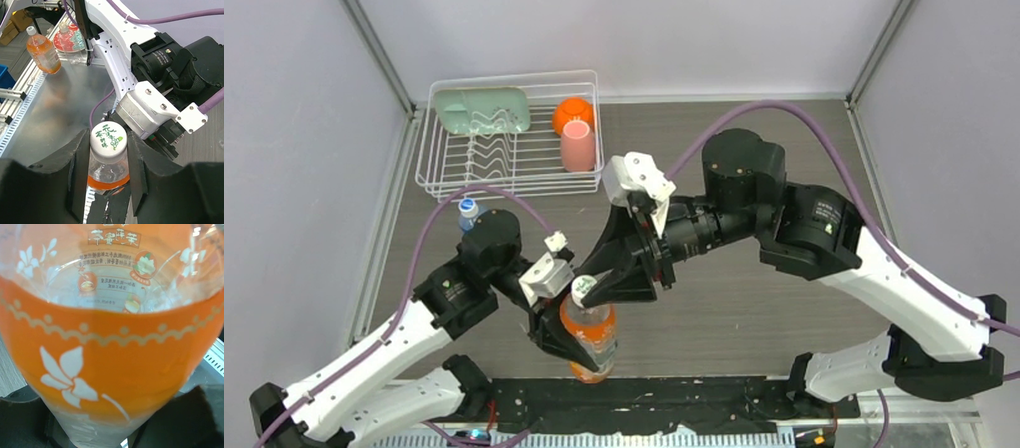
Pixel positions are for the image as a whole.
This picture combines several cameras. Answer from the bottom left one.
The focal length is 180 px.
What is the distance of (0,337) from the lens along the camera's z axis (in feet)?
1.519

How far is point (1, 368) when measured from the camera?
16.27 inches

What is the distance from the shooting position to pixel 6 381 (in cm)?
39.7

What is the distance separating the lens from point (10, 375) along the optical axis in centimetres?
40.8

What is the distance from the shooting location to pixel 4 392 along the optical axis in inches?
15.05

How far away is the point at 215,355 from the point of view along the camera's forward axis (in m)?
0.592
